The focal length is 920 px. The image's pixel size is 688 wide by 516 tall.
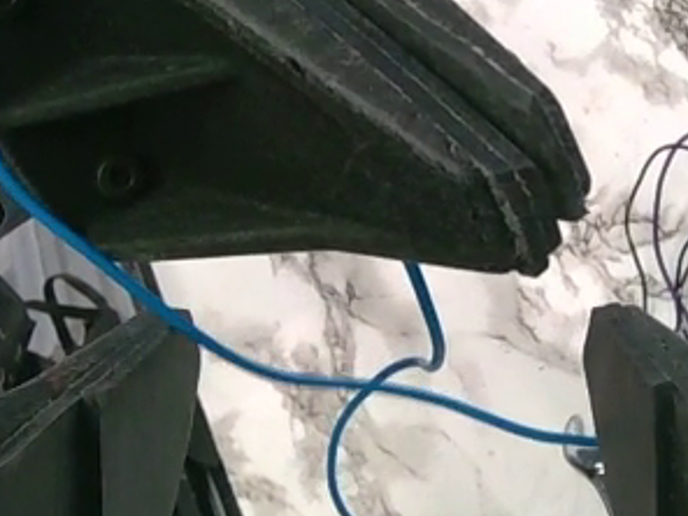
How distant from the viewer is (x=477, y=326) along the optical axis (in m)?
0.389

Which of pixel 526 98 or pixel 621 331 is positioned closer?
pixel 526 98

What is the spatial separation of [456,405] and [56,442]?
290 millimetres

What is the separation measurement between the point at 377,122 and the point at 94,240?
65 millimetres

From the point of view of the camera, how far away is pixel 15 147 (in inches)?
5.13

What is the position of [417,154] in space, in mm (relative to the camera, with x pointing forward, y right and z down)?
(86, 7, -10)

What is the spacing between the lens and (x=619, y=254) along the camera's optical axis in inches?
14.08

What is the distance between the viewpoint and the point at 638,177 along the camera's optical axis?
0.369m

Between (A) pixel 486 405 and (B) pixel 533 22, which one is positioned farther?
(B) pixel 533 22

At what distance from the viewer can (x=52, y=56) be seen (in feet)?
0.412

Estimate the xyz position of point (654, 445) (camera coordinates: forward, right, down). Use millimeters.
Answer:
(105, 36, 22)

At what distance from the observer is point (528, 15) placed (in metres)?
0.466

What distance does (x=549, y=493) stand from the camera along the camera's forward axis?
12.92 inches

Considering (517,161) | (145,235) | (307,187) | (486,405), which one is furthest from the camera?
(486,405)

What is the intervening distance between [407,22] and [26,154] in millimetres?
66

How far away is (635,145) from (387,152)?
12.36 inches

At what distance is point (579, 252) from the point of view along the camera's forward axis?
371mm

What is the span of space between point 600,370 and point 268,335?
0.350m

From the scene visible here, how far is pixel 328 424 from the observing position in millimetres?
420

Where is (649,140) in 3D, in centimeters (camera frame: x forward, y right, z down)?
(37.4, 12.9, -5.0)

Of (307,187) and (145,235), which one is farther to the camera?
(145,235)

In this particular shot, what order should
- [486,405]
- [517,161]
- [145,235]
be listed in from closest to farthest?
1. [517,161]
2. [145,235]
3. [486,405]

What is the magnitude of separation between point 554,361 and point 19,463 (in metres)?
0.288
